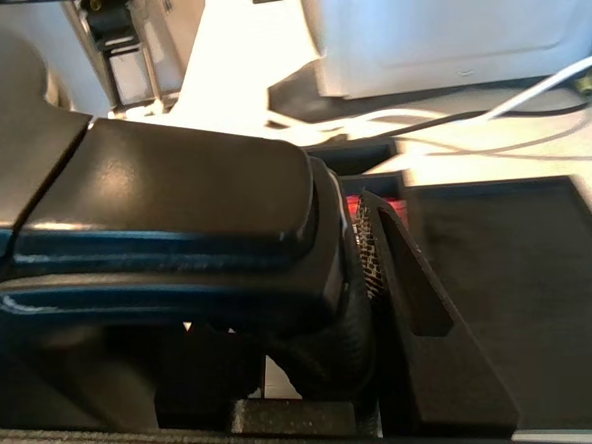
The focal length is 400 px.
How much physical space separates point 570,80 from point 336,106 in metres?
0.30

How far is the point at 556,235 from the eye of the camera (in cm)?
37.1

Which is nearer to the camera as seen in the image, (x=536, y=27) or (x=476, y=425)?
(x=476, y=425)

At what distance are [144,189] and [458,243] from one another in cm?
35.8

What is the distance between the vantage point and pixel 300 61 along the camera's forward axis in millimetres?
672

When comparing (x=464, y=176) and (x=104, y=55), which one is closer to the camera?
(x=464, y=176)

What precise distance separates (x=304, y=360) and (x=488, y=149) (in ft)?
1.52

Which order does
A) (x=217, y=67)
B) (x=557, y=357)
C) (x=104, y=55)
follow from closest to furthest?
1. (x=557, y=357)
2. (x=217, y=67)
3. (x=104, y=55)

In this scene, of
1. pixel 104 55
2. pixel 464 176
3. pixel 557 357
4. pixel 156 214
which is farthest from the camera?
pixel 104 55

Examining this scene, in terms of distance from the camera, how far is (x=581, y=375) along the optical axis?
0.30 meters

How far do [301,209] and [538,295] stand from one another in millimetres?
347

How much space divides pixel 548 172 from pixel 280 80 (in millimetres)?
371

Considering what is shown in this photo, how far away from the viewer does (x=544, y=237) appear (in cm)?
37.1

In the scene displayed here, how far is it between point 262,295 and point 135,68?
1640mm

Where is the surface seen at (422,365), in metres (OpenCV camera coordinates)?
(0.023, 0.026, 0.072)

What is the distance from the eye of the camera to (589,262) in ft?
1.16

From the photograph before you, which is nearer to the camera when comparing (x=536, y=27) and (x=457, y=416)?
(x=457, y=416)

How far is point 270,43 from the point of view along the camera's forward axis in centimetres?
72.9

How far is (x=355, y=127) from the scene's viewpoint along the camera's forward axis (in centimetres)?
51.7

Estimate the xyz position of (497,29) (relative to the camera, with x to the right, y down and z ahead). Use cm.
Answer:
(24.2, -23.1, 48.3)

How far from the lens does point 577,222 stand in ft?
1.24

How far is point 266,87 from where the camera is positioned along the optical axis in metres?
0.64

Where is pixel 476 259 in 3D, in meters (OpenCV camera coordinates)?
(0.163, 0.034, 0.364)
